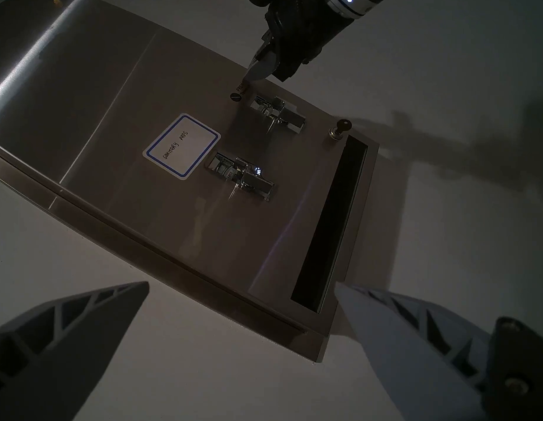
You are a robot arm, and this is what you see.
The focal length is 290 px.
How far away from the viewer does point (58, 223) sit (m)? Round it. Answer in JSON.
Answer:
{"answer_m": 0.25}
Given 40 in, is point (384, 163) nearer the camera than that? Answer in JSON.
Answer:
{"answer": true}
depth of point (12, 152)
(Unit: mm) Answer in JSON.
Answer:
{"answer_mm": 254}
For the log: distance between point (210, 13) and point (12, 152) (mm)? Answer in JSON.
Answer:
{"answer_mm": 491}
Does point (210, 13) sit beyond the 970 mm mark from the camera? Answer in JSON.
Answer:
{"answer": false}
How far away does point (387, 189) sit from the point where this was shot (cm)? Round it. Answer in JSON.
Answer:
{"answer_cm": 49}
